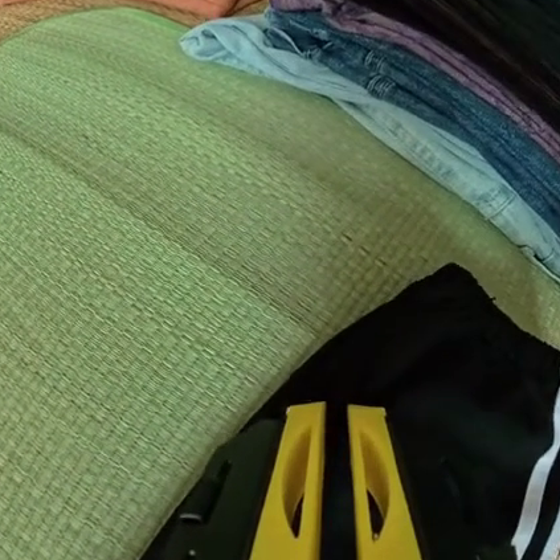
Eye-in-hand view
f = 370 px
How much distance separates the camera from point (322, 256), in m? ~0.319 m
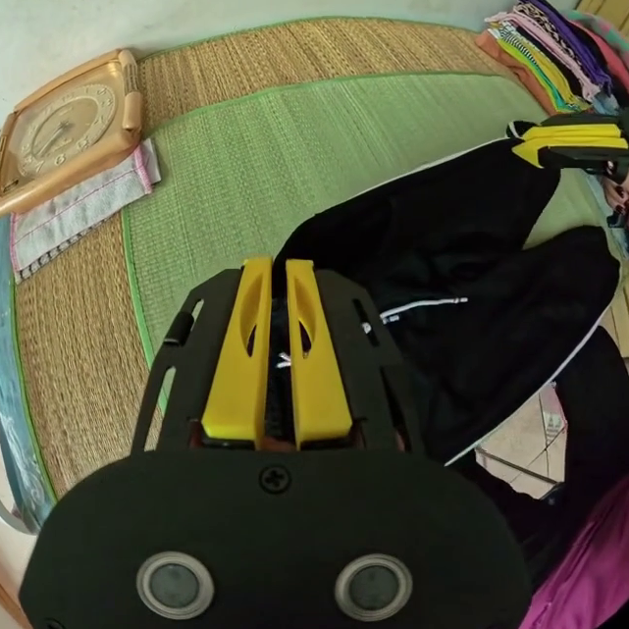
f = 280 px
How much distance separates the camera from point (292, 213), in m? ~0.482 m
